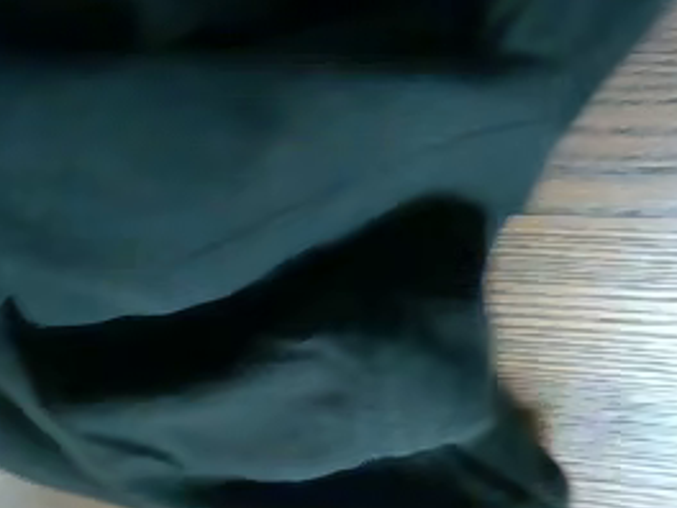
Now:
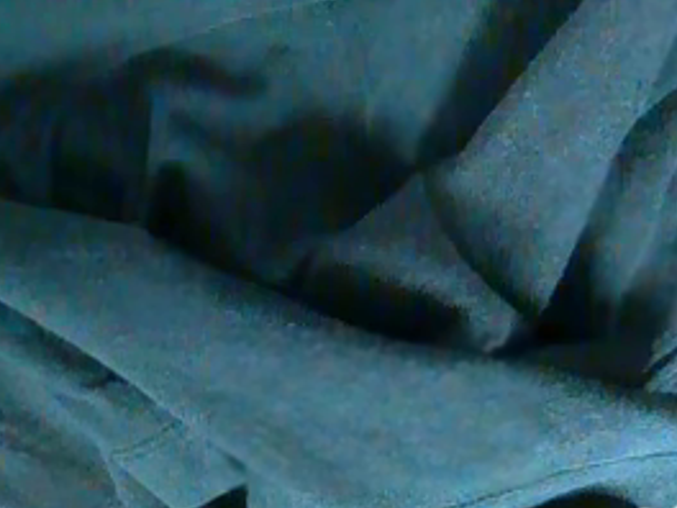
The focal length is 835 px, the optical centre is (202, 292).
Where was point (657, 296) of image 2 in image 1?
out of view
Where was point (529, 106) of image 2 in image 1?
out of view
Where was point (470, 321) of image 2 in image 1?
[144, 11]
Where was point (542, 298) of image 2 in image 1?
out of view
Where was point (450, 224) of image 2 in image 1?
out of view
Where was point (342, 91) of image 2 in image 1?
out of view
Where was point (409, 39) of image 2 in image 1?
out of view
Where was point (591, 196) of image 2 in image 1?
out of view
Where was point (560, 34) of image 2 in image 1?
out of view
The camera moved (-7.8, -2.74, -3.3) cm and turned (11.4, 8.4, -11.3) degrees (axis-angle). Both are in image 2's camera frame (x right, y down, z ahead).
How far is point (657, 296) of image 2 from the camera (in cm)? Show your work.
Match in image 1: out of view, so can't triangulate
Depth by eye ~ 20.9 cm
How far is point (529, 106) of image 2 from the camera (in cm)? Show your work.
Match in image 1: out of view, so can't triangulate
Depth by eye ~ 17.4 cm
